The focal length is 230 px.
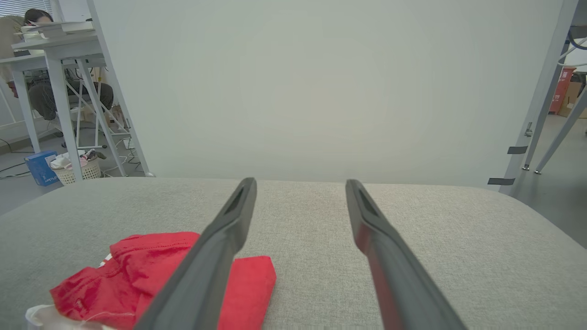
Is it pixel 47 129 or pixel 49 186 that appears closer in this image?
pixel 49 186

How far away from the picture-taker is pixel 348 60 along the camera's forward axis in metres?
0.57

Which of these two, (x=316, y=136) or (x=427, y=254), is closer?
(x=427, y=254)

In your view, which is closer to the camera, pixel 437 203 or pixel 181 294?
pixel 181 294

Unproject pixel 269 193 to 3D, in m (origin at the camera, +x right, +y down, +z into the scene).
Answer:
(-0.045, 0.060, 0.452)

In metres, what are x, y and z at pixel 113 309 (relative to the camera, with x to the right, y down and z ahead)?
(-0.169, 0.139, 0.207)

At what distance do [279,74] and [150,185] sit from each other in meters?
0.43

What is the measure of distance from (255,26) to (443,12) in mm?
441

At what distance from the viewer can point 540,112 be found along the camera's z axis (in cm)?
51.9

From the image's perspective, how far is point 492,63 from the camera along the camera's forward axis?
19.74 inches

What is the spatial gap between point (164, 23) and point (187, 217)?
1.903ft

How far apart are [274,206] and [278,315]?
0.19 m

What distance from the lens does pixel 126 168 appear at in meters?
1.63

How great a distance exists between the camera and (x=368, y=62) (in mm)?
558

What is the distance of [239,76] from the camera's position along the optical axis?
64.4 centimetres

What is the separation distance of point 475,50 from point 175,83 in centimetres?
80.9

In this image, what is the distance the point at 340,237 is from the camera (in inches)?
12.70

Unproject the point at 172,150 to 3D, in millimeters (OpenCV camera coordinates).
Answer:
(-430, -49, 811)

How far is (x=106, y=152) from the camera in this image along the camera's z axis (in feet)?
6.10

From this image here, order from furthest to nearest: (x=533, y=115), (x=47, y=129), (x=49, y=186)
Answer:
(x=47, y=129)
(x=49, y=186)
(x=533, y=115)

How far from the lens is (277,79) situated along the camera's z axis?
62.4 centimetres

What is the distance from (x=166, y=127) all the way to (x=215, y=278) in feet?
2.74

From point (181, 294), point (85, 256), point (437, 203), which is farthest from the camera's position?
point (437, 203)
